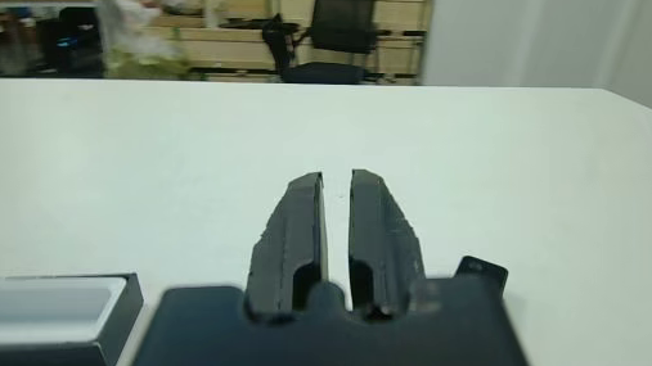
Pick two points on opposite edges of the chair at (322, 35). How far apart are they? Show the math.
Actual size ~ 66.9 cm
Edges: (264, 38), (376, 33)
Apparent size = sqrt((376 - 264)**2 + (38 - 33)**2) = 112 px
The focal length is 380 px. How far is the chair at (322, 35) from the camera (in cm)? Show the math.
Depth = focal length * actual size / apparent size = 380 * 66.9 / 112 = 227.0 cm
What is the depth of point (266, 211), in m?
0.308
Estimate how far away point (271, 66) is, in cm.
252.4
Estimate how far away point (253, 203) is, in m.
0.318
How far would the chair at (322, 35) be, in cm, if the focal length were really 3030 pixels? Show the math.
Depth = focal length * actual size / apparent size = 3030 * 66.9 / 112 = 1809.9 cm
